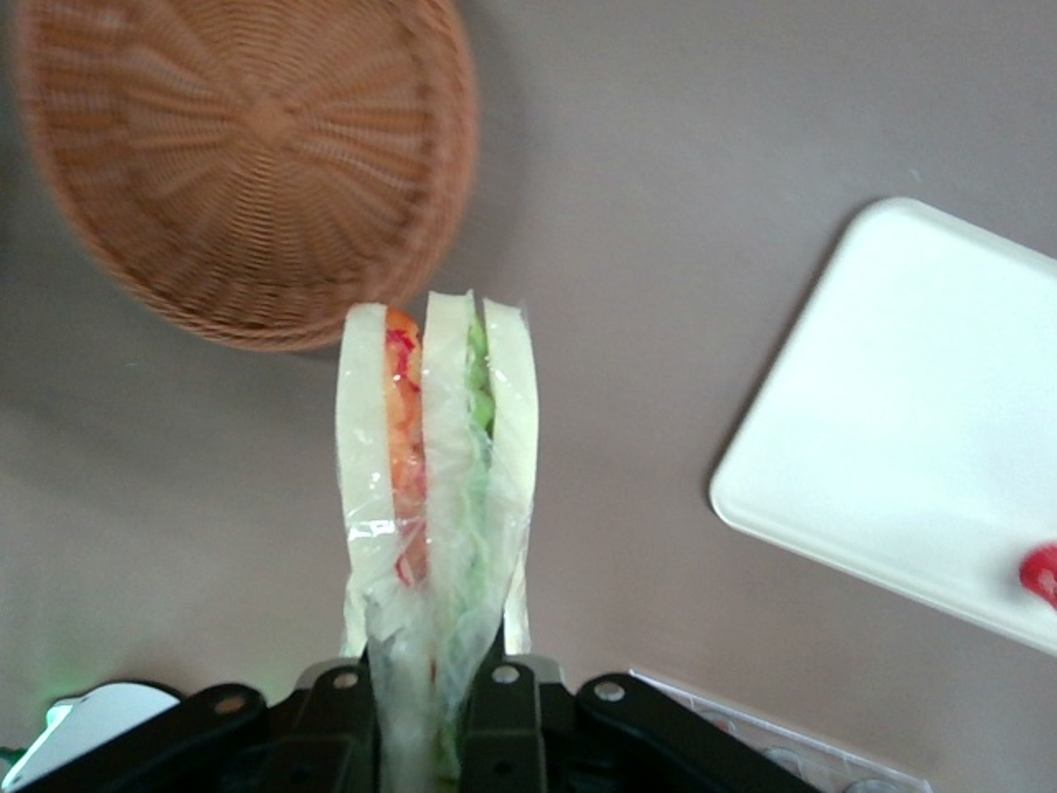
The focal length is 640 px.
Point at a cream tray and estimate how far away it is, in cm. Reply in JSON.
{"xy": [925, 446], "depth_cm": 48.5}
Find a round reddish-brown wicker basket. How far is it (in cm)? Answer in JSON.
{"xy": [248, 149], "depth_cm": 43.8}
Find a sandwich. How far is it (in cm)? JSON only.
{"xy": [436, 479], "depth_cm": 15.2}
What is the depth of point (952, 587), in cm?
52.4
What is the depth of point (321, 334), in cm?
43.5
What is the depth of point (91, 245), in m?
0.430
